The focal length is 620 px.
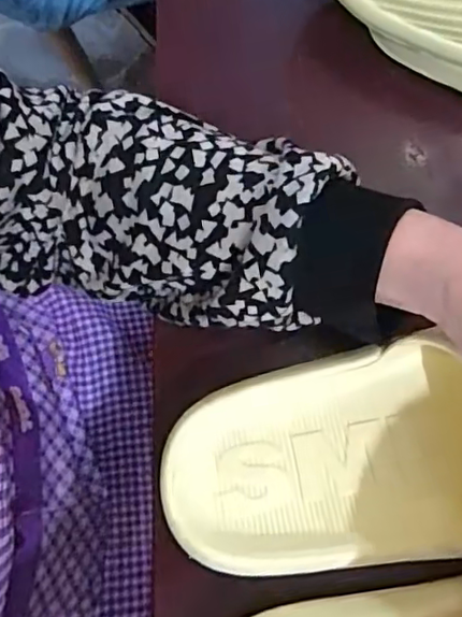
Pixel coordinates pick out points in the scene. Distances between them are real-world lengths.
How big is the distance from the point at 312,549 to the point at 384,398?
0.249 feet

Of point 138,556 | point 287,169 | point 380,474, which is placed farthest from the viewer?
point 138,556

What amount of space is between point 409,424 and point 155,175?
17.6 centimetres

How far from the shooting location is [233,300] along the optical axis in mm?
294

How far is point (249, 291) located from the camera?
287 mm

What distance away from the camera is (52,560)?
0.455 m

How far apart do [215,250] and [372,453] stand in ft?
0.415

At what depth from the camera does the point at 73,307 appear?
1.733ft

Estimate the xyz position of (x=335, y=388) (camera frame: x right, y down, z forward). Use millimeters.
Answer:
(52, 35, 322)

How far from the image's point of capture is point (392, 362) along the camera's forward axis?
321mm

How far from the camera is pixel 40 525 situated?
0.449m

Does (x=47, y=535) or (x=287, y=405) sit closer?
(x=287, y=405)

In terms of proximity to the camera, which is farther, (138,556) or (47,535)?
(138,556)

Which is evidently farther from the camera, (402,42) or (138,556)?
(138,556)

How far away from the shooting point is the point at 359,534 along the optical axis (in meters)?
0.314

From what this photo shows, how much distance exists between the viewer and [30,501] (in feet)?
1.448

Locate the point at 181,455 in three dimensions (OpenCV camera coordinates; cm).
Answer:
(-2.4, 6.6, 32.5)

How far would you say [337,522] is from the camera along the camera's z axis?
0.319 metres

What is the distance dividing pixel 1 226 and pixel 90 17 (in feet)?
2.060

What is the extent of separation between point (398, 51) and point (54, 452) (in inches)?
14.27

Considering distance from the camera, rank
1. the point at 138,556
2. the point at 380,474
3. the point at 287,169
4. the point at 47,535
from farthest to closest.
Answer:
1. the point at 138,556
2. the point at 47,535
3. the point at 380,474
4. the point at 287,169

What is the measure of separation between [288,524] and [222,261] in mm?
127

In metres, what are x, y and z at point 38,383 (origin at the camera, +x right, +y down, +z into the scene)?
(-0.145, 0.049, 0.488)
